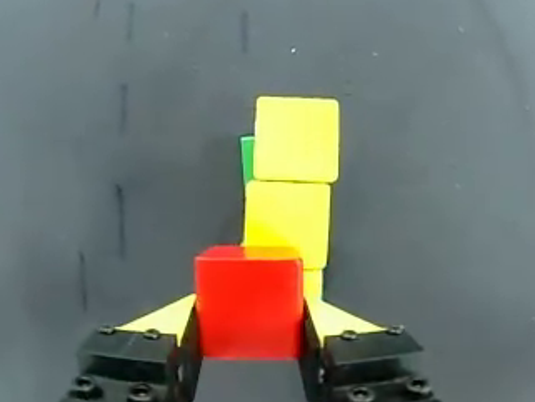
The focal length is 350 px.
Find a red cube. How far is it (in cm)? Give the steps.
Position in the image: (250, 302)
Endpoints: (195, 302), (304, 302)
Span in the image = 304 - 195 = 109 px
Real span ≈ 3.2 cm
Distance from the camera = focal length * real span / span in the image = 350 * 3.2 / 109 = 10.3 cm
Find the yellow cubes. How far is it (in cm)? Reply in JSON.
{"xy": [294, 137], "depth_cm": 12.5}
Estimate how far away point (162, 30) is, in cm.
23.0
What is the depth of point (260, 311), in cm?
9.7
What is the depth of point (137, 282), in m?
0.213
